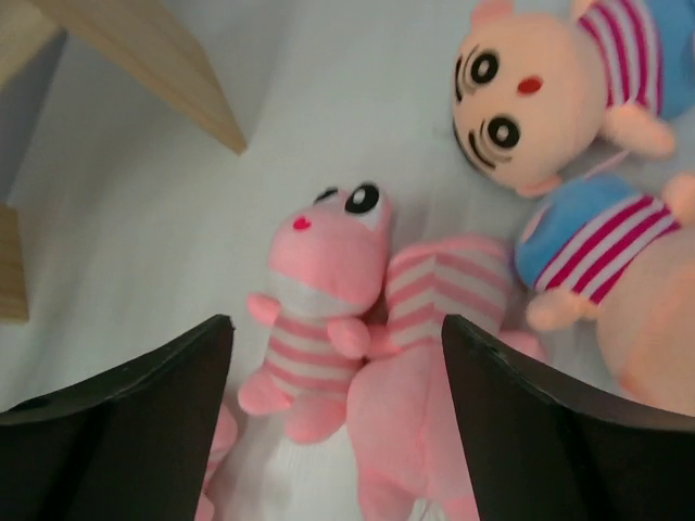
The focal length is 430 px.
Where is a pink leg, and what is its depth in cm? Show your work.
Location: (262, 398)
Edge pixels: (247, 379), (273, 413)
Size in pixels = √((273 - 247)² + (413 - 379)²) = 43 px
True size ≈ 3.3 cm
Distance from the camera = focal length × true size / size in pixels = 430 × 3.3 / 43 = 33.0 cm
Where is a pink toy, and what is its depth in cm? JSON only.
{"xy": [329, 250], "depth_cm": 29.3}
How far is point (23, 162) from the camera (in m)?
0.673
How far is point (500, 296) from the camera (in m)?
0.273
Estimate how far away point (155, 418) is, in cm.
8.8
